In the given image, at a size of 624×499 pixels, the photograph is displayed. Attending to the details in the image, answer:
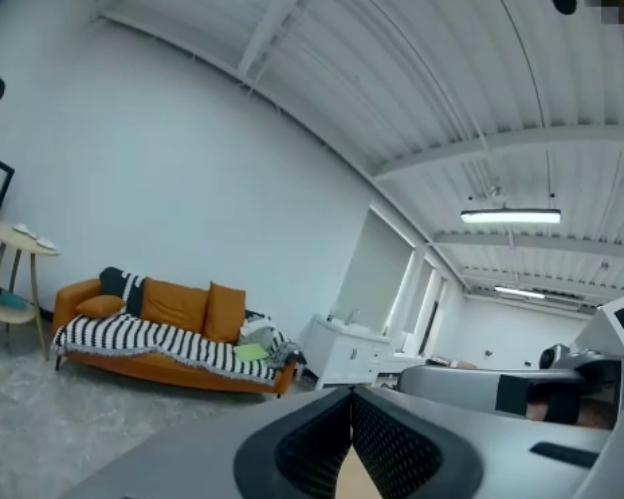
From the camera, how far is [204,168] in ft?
5.958

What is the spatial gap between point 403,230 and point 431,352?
294.4 cm

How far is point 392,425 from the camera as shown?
5.7 cm

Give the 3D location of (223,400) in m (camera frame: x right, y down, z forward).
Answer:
(-0.733, 1.113, 1.275)

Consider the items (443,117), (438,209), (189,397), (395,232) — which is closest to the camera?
(189,397)

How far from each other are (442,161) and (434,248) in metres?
2.335

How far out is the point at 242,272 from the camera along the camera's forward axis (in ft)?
6.438

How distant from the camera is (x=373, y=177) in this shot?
99.01 inches

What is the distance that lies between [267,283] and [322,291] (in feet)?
2.226

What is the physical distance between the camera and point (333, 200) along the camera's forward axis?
2.496 meters

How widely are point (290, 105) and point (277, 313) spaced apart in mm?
2227

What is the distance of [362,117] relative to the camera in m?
1.989

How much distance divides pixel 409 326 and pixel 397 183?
2.745m

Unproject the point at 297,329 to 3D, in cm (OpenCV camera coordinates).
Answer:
(-18.8, 90.1, 220.8)

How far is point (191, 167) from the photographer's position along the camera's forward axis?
1.754 meters

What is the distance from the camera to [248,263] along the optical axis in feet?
6.568

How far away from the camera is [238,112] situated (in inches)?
76.31

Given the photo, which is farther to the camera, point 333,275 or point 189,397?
point 333,275

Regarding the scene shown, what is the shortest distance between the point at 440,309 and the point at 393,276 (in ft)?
6.359

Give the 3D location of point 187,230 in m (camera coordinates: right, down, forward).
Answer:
(-1.108, -0.195, 1.740)

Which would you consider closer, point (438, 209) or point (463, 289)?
point (438, 209)

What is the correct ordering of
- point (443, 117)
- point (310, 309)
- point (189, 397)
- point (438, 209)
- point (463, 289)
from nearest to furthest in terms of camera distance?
point (189, 397) → point (443, 117) → point (310, 309) → point (438, 209) → point (463, 289)
